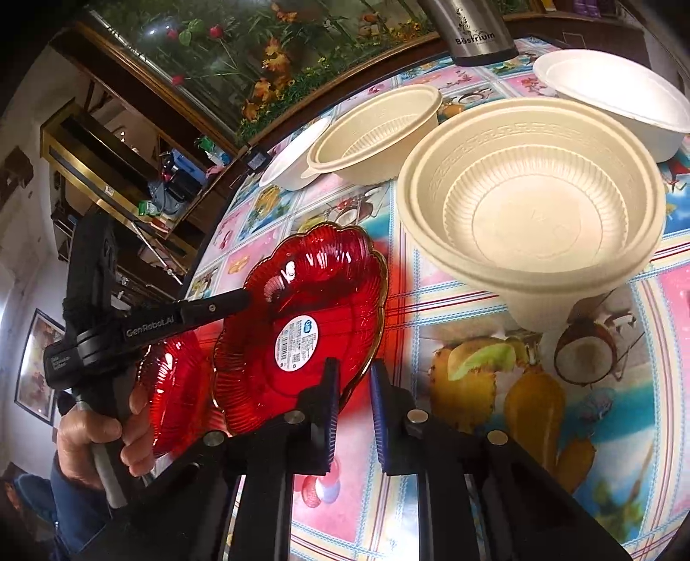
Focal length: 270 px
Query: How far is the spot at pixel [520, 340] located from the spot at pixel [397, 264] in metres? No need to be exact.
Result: 0.09
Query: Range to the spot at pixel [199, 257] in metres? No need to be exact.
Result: 0.50
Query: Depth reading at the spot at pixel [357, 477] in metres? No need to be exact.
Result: 0.12
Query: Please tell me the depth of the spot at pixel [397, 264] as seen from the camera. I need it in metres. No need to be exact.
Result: 0.17
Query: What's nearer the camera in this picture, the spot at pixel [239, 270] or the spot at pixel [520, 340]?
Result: spot at pixel [520, 340]
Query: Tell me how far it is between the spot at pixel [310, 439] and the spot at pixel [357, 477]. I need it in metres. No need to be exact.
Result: 0.07
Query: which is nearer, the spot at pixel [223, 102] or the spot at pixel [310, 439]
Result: spot at pixel [310, 439]
